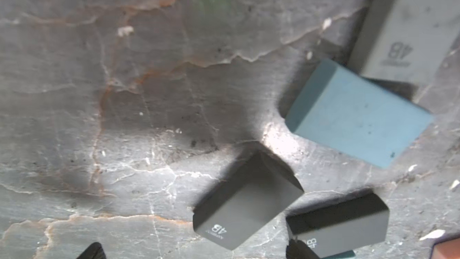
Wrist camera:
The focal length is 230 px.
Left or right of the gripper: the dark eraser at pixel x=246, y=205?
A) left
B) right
B
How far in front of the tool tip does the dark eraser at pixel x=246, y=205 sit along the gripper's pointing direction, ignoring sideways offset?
9mm
